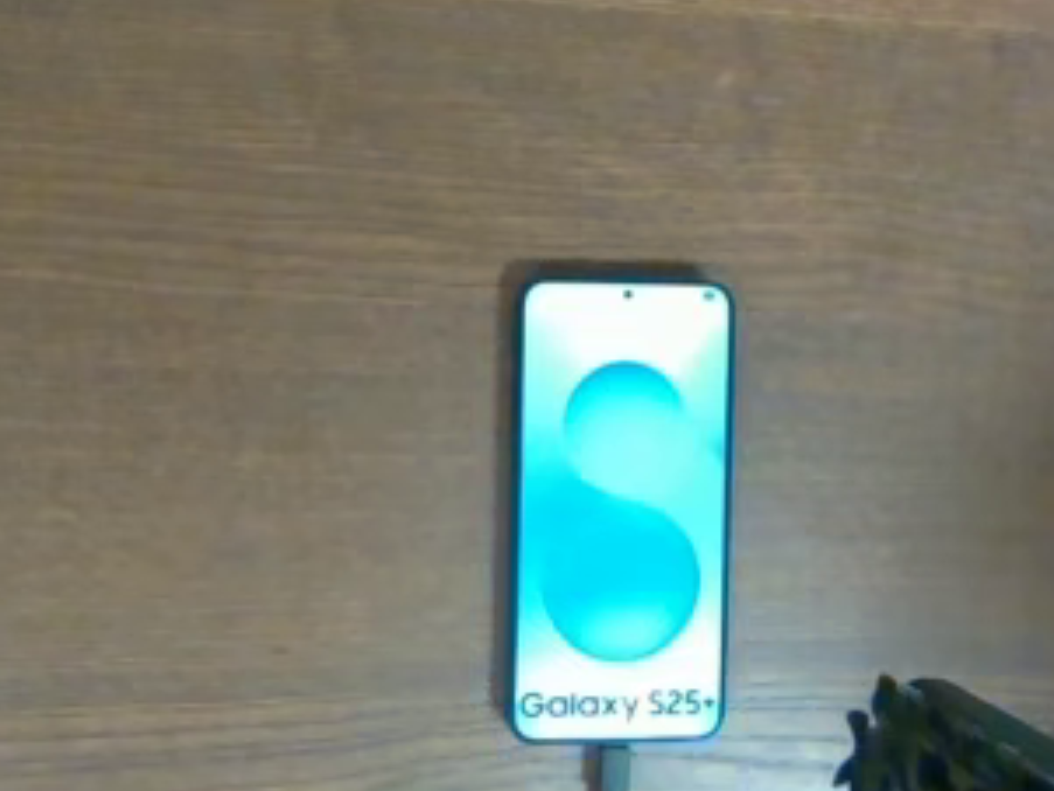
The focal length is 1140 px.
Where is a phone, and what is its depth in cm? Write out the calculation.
Pixel: (625, 341)
Edge pixels: (617, 741), (626, 276)
Apparent span = sqrt((626 - 617)^2 + (741 - 276)^2) = 465 px
Actual span ≈ 16.0 cm
Depth = focal length * actual span / apparent span = 1140 * 16.0 / 465 = 39.2 cm
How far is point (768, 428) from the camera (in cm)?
40.5
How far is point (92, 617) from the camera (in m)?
0.378
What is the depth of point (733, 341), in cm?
39.4
